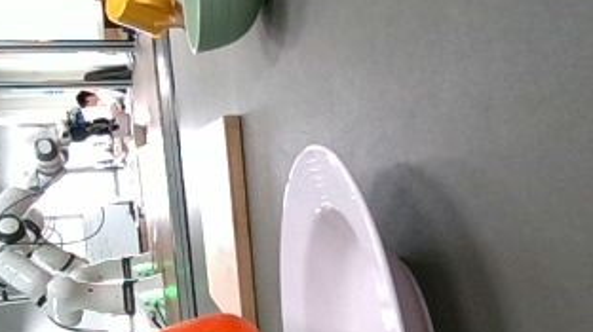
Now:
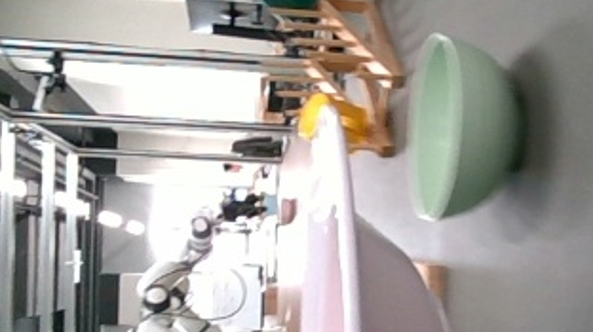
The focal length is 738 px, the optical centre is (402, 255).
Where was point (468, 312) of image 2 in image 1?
[257, 148]
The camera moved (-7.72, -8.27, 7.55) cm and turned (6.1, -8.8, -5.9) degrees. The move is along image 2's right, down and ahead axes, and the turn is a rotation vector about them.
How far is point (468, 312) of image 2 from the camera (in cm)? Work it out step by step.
In image 1: (257, 148)
Lens distortion: small
With the camera's turn undone = (257, 148) rotated by (-6.1, 8.8, 5.9) degrees = (380, 220)
Disparity in y = 220 - 312 = -92 px
Pixels from centre = 220 - 255 = -35 px
Depth = (focal length · move down - pixels from centre · move ahead) / disparity = (738 · (-8.27) - (-35) · 7.55) / (-92) = (-6103.26 - (-264.25)) / (-92) = -5839.01 / (-92) = 63.5 cm
